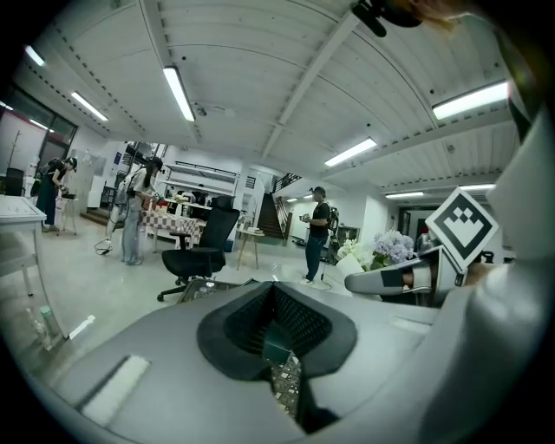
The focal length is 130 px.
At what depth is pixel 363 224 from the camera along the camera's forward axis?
11.928 feet

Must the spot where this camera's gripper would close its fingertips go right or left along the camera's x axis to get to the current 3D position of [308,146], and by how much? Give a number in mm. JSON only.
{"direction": "right", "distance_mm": 807}

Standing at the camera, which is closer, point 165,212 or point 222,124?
point 165,212

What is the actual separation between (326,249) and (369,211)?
6.781 feet

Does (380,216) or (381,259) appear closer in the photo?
(381,259)

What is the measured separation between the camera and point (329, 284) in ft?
7.813

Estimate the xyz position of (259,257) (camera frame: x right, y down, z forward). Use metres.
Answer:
(-0.379, 0.976, 3.250)

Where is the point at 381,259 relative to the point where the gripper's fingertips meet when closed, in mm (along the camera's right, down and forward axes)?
(255, 44, 150)

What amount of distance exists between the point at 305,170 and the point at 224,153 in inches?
99.88

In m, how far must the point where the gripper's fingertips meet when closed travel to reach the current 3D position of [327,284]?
2.789

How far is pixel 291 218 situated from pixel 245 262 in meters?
3.197

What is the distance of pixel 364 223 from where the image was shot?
365.2 cm

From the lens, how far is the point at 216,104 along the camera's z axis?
1851 mm

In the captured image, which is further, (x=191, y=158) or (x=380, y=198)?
(x=191, y=158)

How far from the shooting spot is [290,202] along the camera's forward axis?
578.4 cm

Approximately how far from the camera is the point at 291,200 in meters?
5.767

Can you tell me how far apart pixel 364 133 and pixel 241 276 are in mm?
3415

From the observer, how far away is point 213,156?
19.948ft

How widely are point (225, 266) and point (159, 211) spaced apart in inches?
57.85

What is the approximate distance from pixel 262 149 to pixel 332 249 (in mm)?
3972

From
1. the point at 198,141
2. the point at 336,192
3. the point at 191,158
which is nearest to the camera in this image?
the point at 198,141

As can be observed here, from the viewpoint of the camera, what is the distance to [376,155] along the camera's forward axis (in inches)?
88.23

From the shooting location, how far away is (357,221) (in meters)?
3.832

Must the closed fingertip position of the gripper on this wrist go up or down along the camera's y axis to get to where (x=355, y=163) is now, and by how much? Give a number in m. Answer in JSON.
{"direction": "up", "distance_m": 1.338}

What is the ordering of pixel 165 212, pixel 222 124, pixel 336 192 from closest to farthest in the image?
pixel 165 212
pixel 222 124
pixel 336 192

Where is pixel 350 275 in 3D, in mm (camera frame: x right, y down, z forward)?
(94, 69, 141)

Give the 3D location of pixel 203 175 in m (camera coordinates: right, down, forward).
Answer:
(-1.929, -1.204, 3.193)
